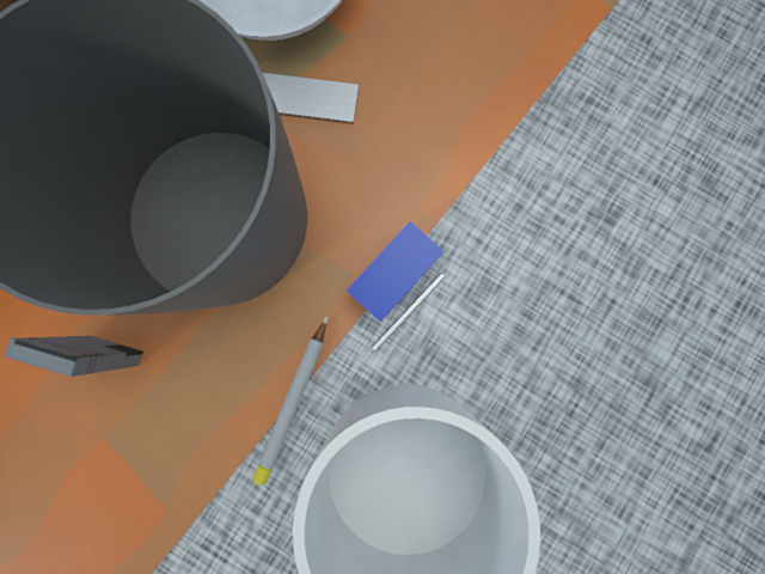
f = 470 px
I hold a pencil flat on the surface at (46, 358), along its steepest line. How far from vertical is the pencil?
approx. 89°
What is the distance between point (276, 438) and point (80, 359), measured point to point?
approx. 11.4 cm
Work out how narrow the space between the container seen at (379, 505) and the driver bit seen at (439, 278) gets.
approx. 2.3 cm
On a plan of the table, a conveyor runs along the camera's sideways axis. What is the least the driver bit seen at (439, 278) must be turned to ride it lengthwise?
approx. 47°
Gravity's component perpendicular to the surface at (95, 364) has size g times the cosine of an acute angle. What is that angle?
approx. 90°
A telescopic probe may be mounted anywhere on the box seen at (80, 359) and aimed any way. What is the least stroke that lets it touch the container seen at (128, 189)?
approx. 3.4 cm
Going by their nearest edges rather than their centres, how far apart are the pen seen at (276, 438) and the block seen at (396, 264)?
approx. 2.0 cm
